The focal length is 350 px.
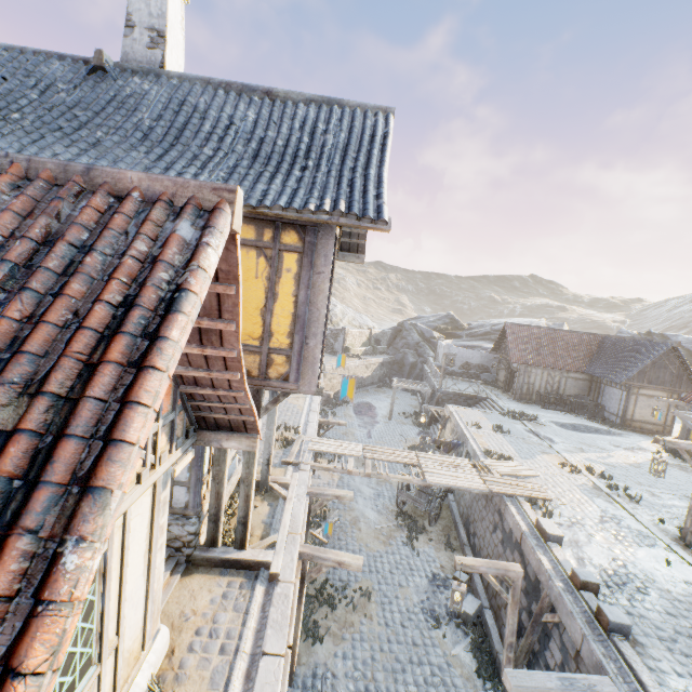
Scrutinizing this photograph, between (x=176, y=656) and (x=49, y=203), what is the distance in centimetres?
645

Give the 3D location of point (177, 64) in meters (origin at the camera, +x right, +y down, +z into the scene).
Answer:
(-3.90, -6.54, 8.03)

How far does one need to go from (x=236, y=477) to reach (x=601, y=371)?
1043 inches

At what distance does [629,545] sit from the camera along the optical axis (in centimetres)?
975

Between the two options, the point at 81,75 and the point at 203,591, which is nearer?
the point at 203,591

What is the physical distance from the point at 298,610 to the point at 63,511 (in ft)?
27.1

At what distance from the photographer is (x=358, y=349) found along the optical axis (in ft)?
133

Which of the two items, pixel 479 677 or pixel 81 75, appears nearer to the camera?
pixel 81 75

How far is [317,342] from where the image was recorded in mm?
6227

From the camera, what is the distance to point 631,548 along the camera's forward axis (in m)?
9.61

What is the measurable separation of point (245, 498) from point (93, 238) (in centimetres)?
622

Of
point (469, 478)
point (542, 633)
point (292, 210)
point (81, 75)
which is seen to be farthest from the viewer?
point (469, 478)

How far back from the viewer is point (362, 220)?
5.57 m

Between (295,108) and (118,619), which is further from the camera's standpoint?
(295,108)

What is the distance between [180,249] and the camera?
2.35m

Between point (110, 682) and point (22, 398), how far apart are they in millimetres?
4520

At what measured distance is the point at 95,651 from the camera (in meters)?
3.65

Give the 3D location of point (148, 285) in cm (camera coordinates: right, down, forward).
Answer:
(-121, -37, 212)

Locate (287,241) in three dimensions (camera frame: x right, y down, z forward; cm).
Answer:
(-101, -180, 596)

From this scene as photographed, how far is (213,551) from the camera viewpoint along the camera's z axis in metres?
7.15

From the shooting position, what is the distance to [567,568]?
822 centimetres

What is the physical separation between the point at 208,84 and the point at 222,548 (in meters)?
9.86

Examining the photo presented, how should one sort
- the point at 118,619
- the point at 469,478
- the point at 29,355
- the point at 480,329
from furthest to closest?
the point at 480,329 → the point at 469,478 → the point at 118,619 → the point at 29,355
